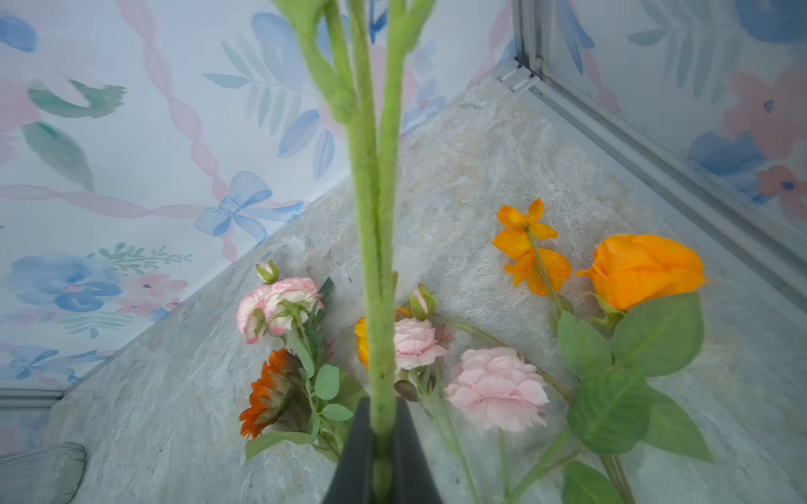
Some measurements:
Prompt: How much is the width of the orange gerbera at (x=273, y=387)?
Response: 44 mm

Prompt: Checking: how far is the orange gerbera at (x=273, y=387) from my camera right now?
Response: 308 mm

